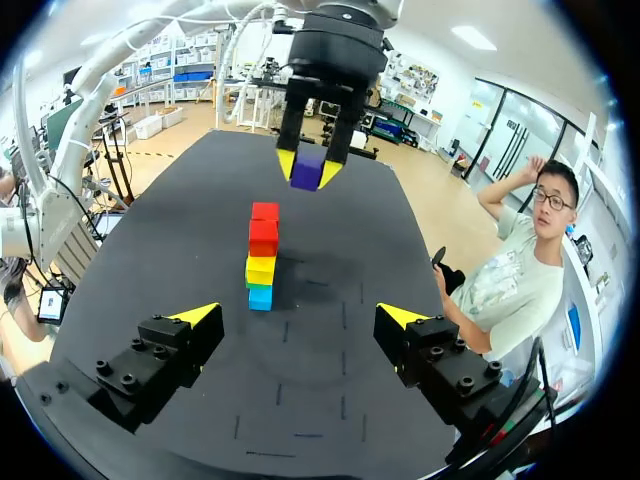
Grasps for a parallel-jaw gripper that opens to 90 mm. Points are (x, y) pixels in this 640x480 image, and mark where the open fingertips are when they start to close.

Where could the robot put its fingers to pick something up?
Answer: [[241, 245], [285, 249]]

